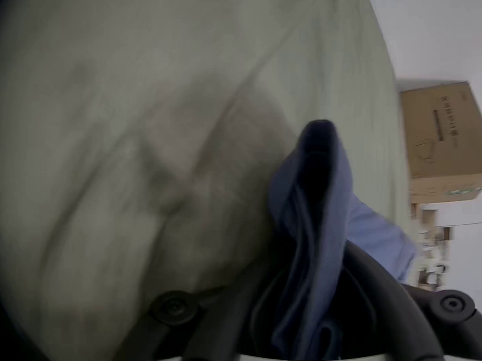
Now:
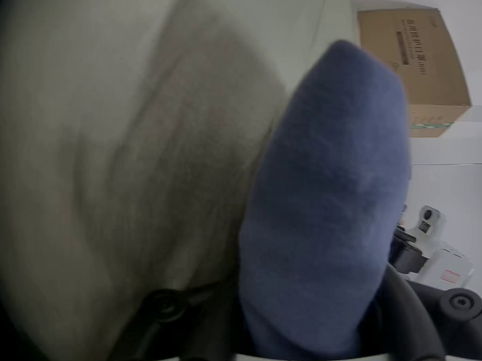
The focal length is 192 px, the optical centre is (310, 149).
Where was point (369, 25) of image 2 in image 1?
[410, 105]
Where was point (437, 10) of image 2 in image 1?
[466, 83]
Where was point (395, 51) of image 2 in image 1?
[432, 128]
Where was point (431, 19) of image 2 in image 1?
[462, 93]
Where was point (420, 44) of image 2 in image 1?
[453, 119]
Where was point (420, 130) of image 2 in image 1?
[456, 195]
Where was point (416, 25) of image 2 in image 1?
[449, 101]
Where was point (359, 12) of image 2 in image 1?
[401, 93]
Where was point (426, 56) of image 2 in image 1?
[458, 130]
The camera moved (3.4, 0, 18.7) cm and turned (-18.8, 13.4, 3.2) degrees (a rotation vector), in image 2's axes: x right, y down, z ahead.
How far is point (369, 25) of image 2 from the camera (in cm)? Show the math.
In image 1: (410, 105)
Lens distortion: too large to triangulate
Depth ~ 83.7 cm
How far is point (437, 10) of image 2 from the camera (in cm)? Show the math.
In image 1: (466, 83)
Lens distortion: too large to triangulate
Depth ~ 73.0 cm
